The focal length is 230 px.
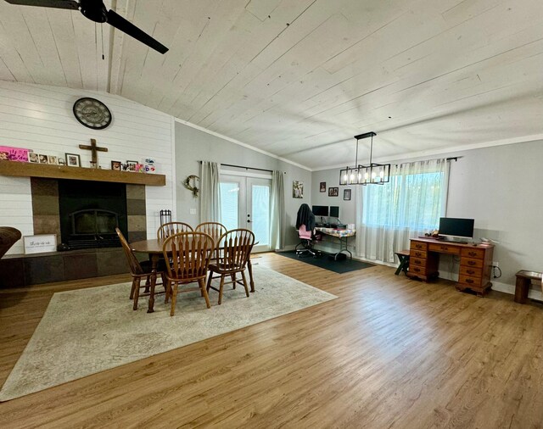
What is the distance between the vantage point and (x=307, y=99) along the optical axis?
10.7ft

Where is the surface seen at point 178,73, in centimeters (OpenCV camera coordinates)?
(-126, -191, 310)

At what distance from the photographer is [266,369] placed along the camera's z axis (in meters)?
1.84

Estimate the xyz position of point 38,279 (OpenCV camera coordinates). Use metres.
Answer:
(-3.61, 1.00, 3.55)

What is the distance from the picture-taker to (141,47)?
2.67 metres

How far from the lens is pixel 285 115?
3.88 m

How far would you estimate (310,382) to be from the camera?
170 cm

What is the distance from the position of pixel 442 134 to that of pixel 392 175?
1.33 meters

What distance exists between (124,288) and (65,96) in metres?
3.35

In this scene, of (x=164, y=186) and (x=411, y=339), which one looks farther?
(x=164, y=186)

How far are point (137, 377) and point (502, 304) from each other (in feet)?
14.4

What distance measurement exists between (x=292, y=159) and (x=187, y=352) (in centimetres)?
538

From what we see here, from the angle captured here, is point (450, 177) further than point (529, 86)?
Yes

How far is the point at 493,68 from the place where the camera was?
220 cm

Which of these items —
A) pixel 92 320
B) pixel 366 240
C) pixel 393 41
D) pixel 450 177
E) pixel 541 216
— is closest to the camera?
pixel 393 41

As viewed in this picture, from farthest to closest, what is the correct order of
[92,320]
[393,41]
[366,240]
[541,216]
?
[366,240], [541,216], [92,320], [393,41]

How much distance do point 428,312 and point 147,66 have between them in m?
4.84

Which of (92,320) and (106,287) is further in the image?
(106,287)

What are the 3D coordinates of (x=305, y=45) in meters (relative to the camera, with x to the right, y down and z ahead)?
(0.34, -1.67, 2.27)

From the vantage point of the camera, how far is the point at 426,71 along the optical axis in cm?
236

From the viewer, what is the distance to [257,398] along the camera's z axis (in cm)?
156

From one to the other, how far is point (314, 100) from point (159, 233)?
10.6ft

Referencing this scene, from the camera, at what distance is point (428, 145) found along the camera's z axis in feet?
13.9
